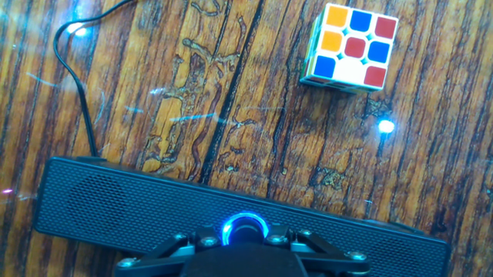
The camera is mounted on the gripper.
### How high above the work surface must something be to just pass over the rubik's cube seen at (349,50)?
0.058 m

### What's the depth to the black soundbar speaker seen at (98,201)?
0.263 m

